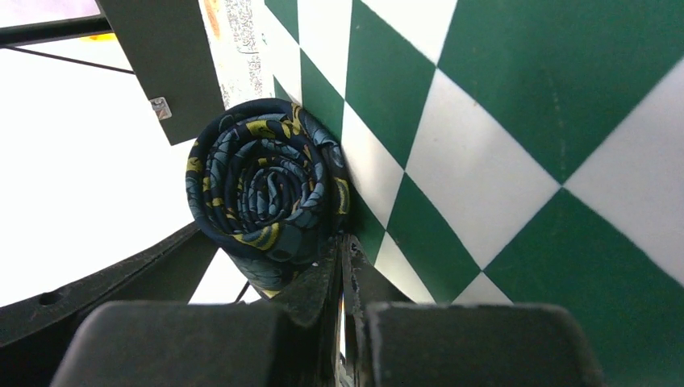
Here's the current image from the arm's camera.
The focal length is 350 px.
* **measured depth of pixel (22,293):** 26 in
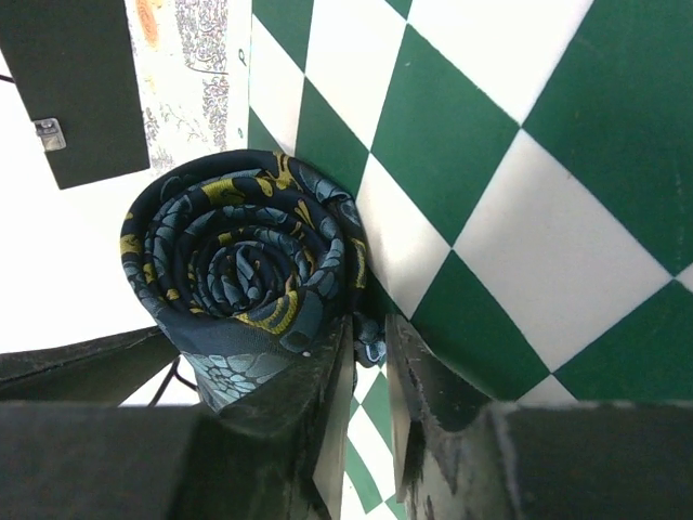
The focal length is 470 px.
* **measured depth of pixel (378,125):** 5 in
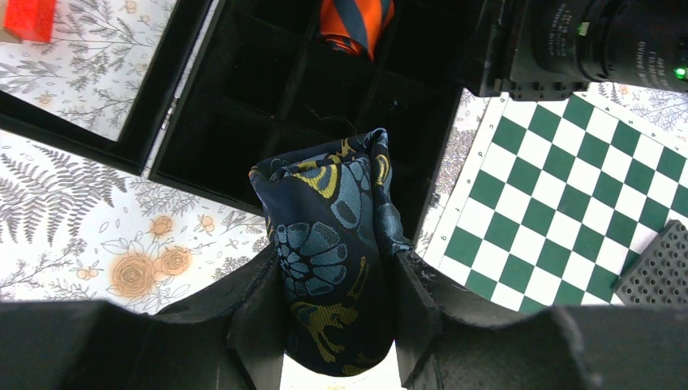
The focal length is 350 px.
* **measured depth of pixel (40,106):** 14 in
